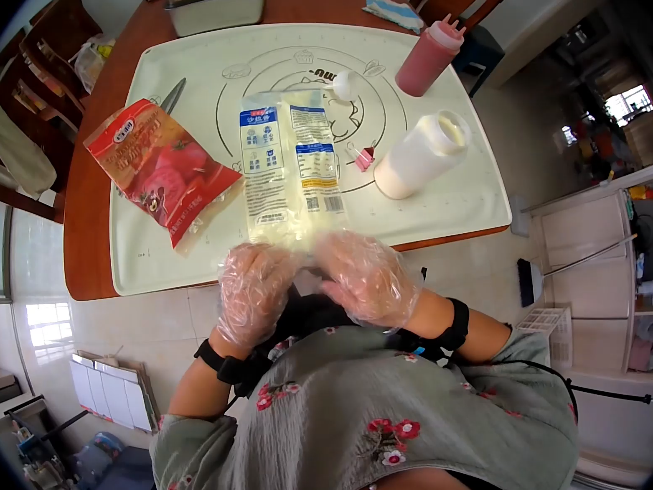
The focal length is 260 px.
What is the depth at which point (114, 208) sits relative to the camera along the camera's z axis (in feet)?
0.933

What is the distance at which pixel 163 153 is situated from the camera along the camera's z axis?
0.918 feet

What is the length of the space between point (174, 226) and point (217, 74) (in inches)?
11.11

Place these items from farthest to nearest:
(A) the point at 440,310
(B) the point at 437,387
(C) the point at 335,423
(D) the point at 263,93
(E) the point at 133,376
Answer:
(E) the point at 133,376 → (D) the point at 263,93 → (A) the point at 440,310 → (B) the point at 437,387 → (C) the point at 335,423

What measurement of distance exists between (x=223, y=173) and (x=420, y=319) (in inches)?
11.82

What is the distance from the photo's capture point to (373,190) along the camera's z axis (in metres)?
0.367

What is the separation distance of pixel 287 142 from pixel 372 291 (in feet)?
0.759

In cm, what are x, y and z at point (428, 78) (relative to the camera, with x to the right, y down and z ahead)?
(18.3, -30.4, 36.8)

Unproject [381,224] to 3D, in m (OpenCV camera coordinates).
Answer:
(0.078, -0.029, 0.357)

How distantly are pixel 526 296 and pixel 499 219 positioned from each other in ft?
4.518

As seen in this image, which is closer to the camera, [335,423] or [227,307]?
[335,423]

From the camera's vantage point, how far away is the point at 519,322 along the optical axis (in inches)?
52.14

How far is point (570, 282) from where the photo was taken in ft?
3.781

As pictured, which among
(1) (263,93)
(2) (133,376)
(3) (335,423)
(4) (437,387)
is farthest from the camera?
(2) (133,376)

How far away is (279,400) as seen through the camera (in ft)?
0.721

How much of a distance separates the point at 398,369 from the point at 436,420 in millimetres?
82

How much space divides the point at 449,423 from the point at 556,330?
1.885m

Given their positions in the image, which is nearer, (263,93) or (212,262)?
(212,262)

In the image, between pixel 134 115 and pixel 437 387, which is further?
pixel 134 115

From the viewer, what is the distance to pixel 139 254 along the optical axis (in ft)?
0.946

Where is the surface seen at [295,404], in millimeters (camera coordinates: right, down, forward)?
(-31, 151, 210)

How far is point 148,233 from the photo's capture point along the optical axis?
0.296 metres

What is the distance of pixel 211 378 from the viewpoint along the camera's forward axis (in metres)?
0.262
